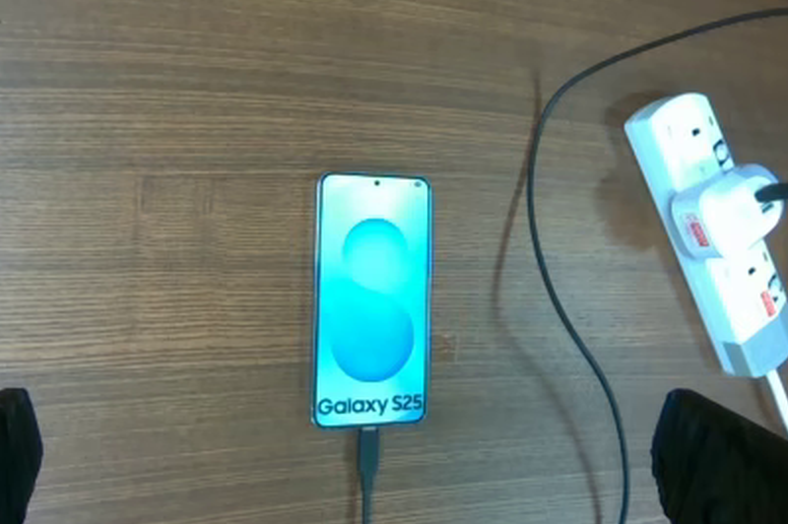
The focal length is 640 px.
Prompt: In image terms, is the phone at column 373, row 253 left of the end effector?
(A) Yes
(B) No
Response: (B) No

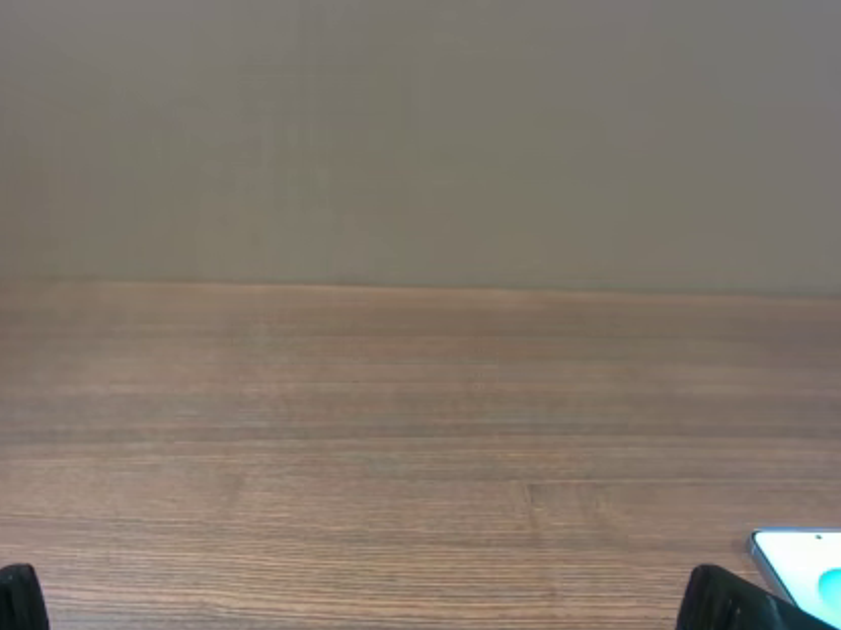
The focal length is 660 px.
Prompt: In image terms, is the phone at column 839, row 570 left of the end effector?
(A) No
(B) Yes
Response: (A) No

